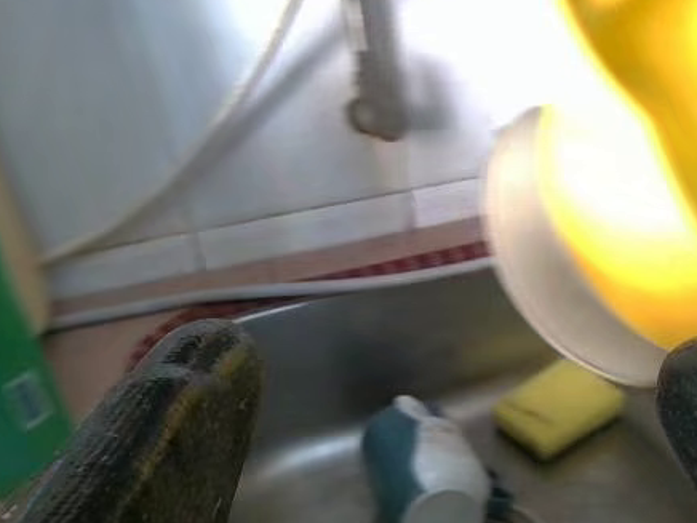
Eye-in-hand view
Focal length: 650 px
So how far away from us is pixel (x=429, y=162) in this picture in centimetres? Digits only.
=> 58.3
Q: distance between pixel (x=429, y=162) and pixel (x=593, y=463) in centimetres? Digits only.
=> 29.5
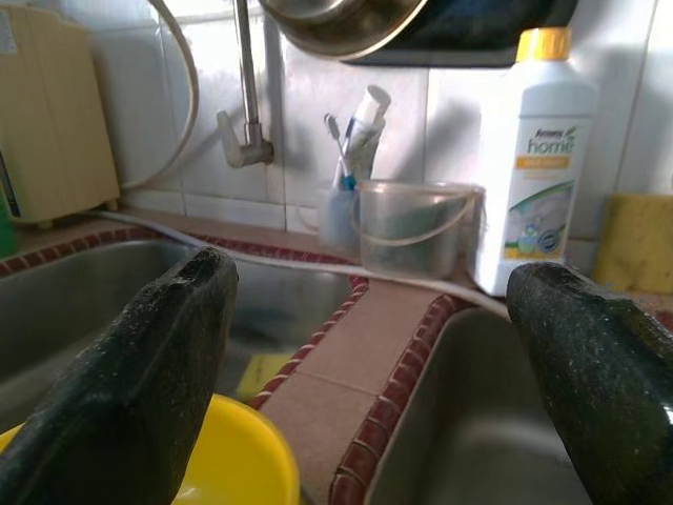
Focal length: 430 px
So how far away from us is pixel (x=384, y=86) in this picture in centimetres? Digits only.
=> 48.3
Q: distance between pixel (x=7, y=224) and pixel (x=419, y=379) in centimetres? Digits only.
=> 52.0
